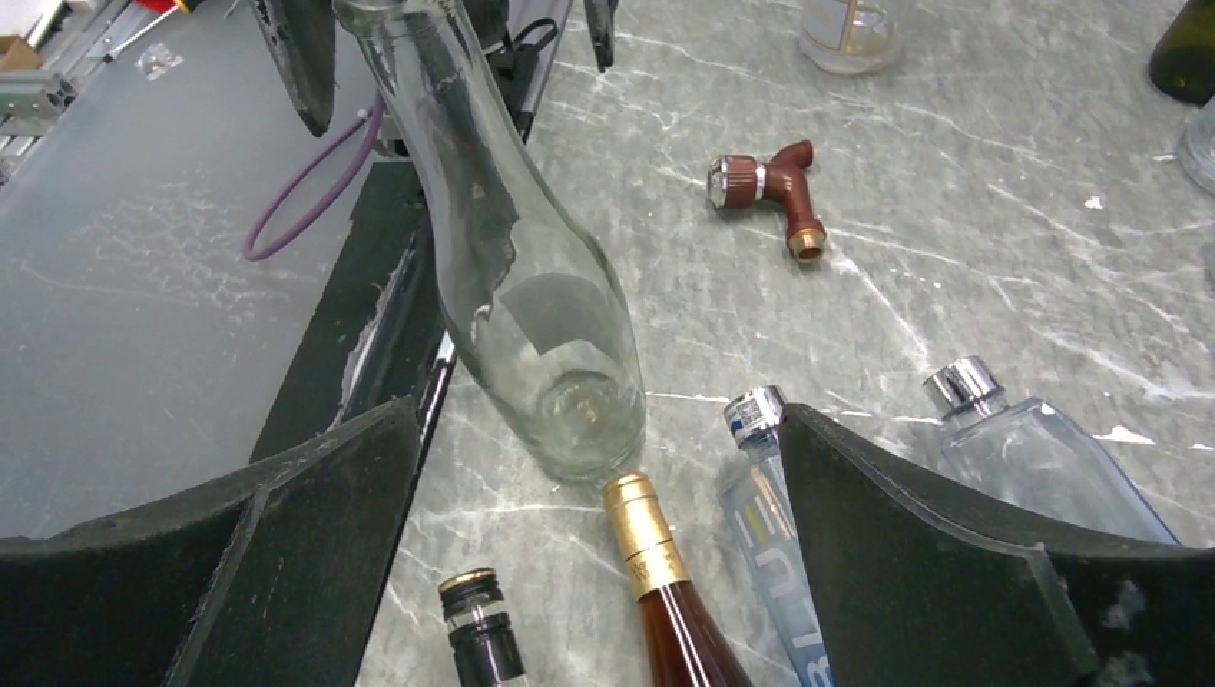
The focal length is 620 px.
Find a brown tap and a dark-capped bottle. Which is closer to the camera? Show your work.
Brown tap: at (744, 179), depth: about 44.5 cm
Dark-capped bottle: at (479, 630), depth: about 28.3 cm
Depths: 28.3 < 44.5
Closer: dark-capped bottle
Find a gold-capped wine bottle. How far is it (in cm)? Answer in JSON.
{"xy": [1182, 56], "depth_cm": 45.7}
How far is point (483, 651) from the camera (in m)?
0.28
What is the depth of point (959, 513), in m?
0.08
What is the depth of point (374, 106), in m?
0.57
